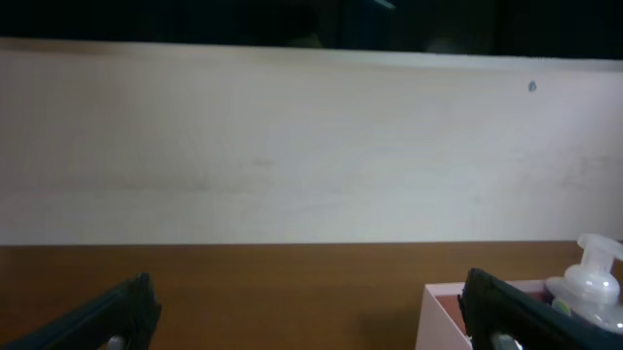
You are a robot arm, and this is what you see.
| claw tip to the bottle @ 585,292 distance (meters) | 0.37 |
